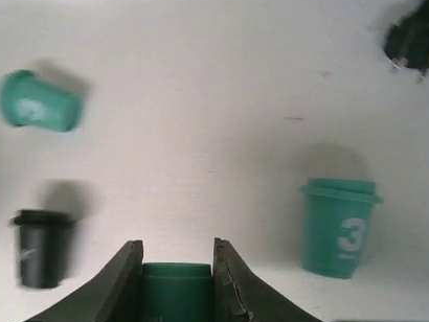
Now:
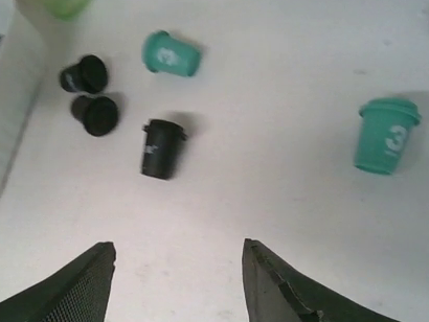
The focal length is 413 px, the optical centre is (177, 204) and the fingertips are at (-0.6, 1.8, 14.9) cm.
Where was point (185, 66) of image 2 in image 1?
[58, 119]
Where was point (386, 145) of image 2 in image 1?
[340, 247]
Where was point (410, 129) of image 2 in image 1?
[370, 215]
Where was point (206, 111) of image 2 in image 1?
[98, 178]
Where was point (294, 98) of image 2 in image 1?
[212, 158]
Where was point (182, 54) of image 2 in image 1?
[52, 105]
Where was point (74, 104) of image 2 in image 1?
out of view
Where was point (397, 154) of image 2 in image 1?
[355, 255]
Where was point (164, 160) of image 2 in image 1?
[47, 264]
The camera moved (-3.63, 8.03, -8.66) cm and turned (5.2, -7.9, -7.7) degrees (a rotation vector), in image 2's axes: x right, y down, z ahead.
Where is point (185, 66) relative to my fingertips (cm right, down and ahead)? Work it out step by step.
In image 1: (58, 119)
Lens distortion: small
Corrected for the turn = (58, 119) rotated by (-5.2, 7.9, 7.7) degrees = (128, 148)
Shift in y = 148 - 66 = 82 px
Pixels from centre = 148 - 204 = -56 px
Depth = (focal length * move down - pixels from centre * move ahead) / shift = (413 * 8.03 - (-56) * (-8.66)) / 82 = (3316.39 - 484.96) / 82 = 2831.43 / 82 = 34.5 cm
Right of the camera = (x - centre x) * depth / focal length = (185 - 177) * 34.5 / 413 = 0.7 cm
Down from the camera = (y - centre y) * depth / focal length = (66 - 204) * 34.5 / 413 = -11.5 cm
From the fingertips = (right, down, depth) - fingertips = (0.7, -11.5, 34.5) - (-0.6, 1.8, 14.9) = (1.3, -13.3, 19.6) cm
Would the fingertips close on that exact spot? no
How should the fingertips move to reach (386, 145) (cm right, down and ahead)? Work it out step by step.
In image 1: (340, 247)
Lens distortion: small
Corrected for the turn = (340, 247) rotated by (-5.2, 7.9, 7.7) degrees = (403, 317)
Shift in y = 317 - 145 = 172 px
Pixels from centre = 317 - 204 = 113 px
Depth = (focal length * move down - pixels from centre * move ahead) / shift = (413 * 8.03 - 113 * (-8.66)) / 172 = (3316.39 - (-978.58)) / 172 = 4294.97 / 172 = 25.0 cm
Right of the camera ~ 12.8 cm
Down from the camera ~ -3.6 cm
From the fingertips = (right, down, depth) - fingertips = (12.8, -3.6, 25.0) - (-0.6, 1.8, 14.9) = (13.4, -5.4, 10.1) cm
Would the fingertips close on that exact spot? no
